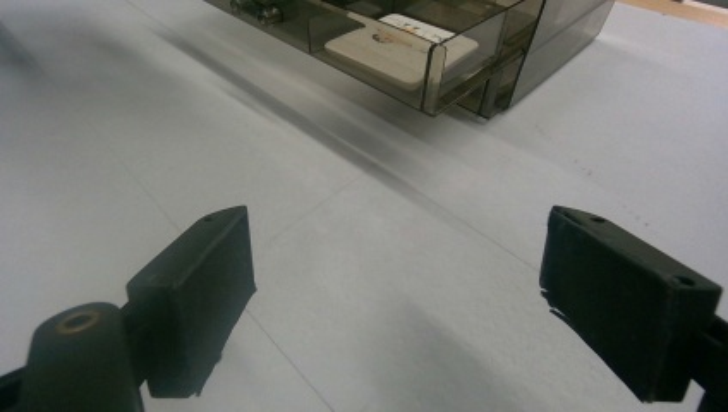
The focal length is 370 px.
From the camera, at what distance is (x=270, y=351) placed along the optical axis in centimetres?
13.5

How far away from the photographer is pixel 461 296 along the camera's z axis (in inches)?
5.86

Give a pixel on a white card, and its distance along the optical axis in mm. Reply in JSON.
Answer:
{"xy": [395, 47], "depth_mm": 153}

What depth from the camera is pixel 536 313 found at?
0.144 meters

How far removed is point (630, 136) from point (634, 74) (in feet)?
0.240

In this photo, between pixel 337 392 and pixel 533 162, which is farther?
pixel 533 162

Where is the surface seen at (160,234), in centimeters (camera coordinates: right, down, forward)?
(-9.2, 1.3, 16.9)

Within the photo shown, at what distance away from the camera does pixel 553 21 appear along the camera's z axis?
0.655 ft

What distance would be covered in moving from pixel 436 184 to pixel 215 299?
134 millimetres

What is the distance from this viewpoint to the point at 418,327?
0.141 meters

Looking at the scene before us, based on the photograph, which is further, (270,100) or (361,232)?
(270,100)

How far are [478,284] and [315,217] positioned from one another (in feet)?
0.255

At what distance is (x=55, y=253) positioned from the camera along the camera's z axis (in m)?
0.163

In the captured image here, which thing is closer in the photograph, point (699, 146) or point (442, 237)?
point (442, 237)

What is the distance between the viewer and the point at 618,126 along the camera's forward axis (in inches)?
8.60

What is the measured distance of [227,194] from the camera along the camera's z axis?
184 mm

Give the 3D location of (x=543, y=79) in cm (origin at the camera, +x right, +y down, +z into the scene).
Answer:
(11.8, -8.3, 24.4)

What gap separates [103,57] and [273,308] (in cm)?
25.1
